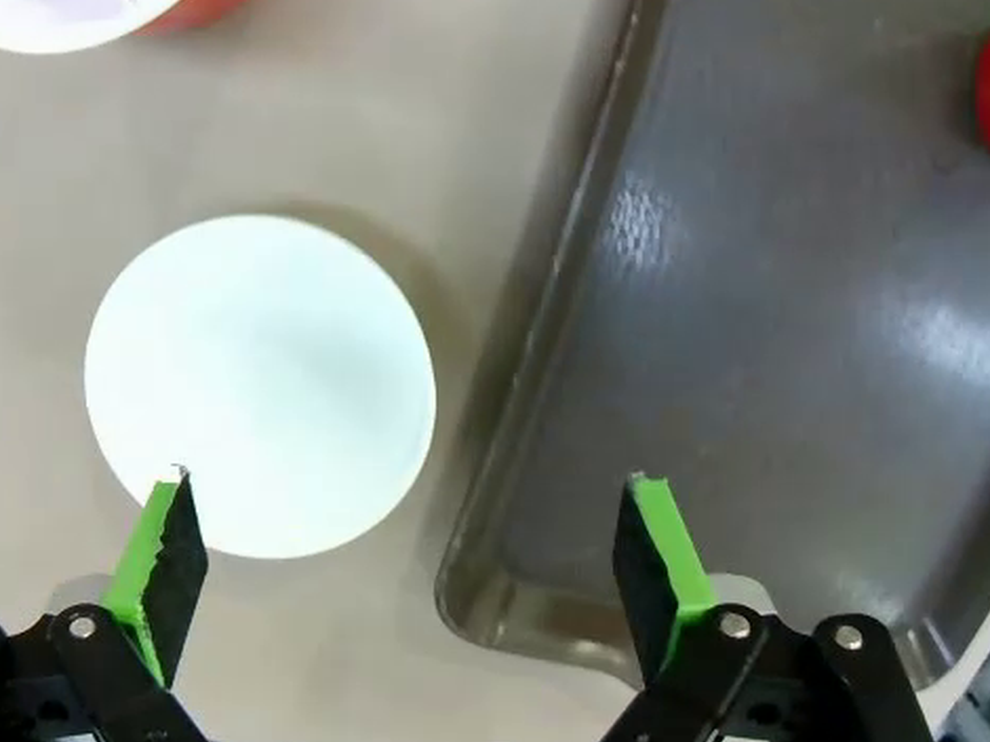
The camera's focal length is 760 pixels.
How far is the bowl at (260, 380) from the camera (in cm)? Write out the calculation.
Actual span ≈ 11.3 cm
Edge pixels: (112, 284), (413, 482)
Span in the image = √((413 − 112)² + (482 − 284)²) = 360 px
Depth = focal length × actual span ÷ span in the image = 760 × 11.3 ÷ 360 = 23.9 cm
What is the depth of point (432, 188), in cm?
26.6
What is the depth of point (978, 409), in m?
0.280
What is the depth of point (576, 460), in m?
0.285
